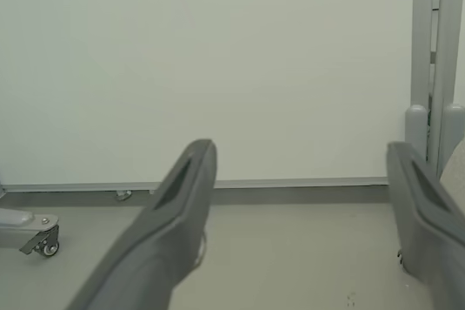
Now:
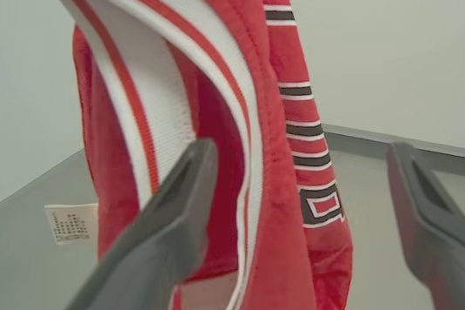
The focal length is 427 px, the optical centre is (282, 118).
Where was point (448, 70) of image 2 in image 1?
[283, 110]
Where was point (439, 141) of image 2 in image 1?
[292, 176]
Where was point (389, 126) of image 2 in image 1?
[245, 171]
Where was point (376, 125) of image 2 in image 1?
[233, 172]
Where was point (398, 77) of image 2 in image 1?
[242, 123]
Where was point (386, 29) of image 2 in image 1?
[220, 81]
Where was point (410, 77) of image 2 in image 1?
[253, 122]
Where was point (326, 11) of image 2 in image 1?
[161, 72]
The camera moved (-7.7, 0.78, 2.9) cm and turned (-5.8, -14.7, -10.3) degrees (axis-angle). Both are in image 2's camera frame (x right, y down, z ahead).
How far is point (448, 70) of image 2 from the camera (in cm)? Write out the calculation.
In image 1: (283, 110)
Lens distortion: small
Without the rotation = (283, 110) rotated by (5.8, 14.7, 10.3) degrees = (401, 76)
Parallax in x = 401 − 448 = -47 px
Pixels from centre = 401 − 282 = 119 px
Depth = (focal length × move right − pixels from centre × move ahead) / parallax = (427 × (-7.7) − 119 × 2.9) / (-47) = (-3287.9 − 345.1) / (-47) = -3633 / (-47) = 77.3 cm
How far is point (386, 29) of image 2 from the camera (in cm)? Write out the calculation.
In image 1: (220, 81)
Lens distortion: small
Without the rotation = (220, 81) rotated by (5.8, 14.7, 10.3) degrees = (341, 36)
Parallax in x = 341 − 386 = -45 px
Pixels from centre = 341 − 282 = 59 px
Depth = (focal length × move right − pixels from centre × move ahead) / parallax = (427 × (-7.7) − 59 × 2.9) / (-45) = (-3287.9 − 171.1) / (-45) = -3459 / (-45) = 76.9 cm
